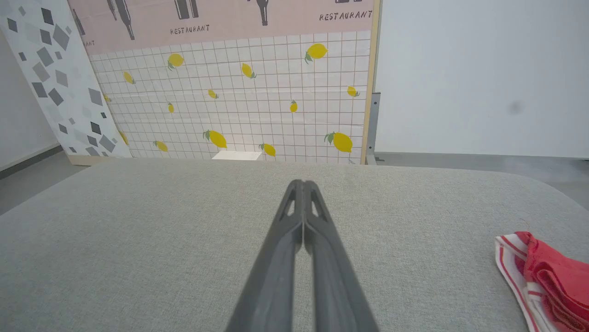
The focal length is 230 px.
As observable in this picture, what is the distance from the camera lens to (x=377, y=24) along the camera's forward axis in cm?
75.3

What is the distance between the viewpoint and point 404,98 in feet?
3.336

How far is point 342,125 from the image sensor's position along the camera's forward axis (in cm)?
94.1

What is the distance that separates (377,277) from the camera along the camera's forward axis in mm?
245

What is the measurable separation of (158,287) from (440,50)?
1.153 m

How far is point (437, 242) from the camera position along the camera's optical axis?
0.919ft

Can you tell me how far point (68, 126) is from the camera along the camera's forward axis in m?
1.273

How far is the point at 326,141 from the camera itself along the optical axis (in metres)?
0.987

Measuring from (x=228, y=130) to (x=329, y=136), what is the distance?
0.468 meters

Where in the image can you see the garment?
(549,276)

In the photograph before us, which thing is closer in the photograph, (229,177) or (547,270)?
(547,270)

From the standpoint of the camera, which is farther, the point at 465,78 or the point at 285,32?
the point at 465,78

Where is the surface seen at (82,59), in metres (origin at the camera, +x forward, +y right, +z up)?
(1.032, -1.010, 0.500)

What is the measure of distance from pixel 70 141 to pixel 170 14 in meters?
1.110

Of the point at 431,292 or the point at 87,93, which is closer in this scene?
the point at 431,292

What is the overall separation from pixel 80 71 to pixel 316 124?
46.43 inches

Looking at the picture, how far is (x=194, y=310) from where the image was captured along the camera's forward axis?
231mm

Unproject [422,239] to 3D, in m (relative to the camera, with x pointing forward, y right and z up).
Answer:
(0.286, 0.162, -0.093)
